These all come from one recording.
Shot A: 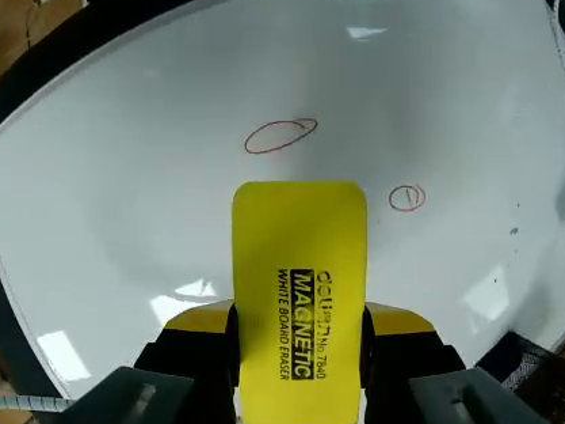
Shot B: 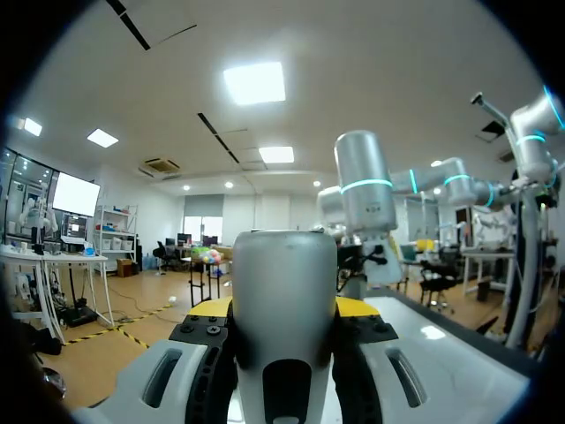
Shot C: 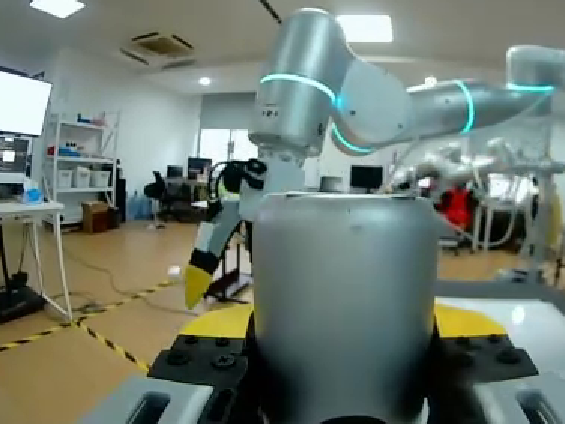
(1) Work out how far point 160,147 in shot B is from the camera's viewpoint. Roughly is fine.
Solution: About 2650mm.
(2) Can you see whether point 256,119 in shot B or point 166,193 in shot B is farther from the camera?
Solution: Point 166,193 in shot B.
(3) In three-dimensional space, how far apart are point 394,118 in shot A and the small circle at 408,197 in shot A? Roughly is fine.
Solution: About 68mm.
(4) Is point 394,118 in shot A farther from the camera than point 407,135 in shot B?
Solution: No.
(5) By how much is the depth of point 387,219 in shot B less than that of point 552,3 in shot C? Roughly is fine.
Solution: 1222mm.
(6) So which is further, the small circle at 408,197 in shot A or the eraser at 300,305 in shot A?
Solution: The small circle.
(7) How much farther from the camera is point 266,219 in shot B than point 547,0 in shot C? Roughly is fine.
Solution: 3616mm.
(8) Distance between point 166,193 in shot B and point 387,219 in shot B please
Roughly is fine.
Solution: About 6198mm.
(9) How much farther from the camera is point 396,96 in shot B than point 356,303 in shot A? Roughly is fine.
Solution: 1507mm.
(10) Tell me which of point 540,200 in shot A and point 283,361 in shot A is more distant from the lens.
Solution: Point 540,200 in shot A.
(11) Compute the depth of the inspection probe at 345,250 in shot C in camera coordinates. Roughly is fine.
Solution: About 74mm.
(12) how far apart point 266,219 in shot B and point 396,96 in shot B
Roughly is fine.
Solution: About 4237mm.
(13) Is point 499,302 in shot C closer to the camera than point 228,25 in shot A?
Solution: No.
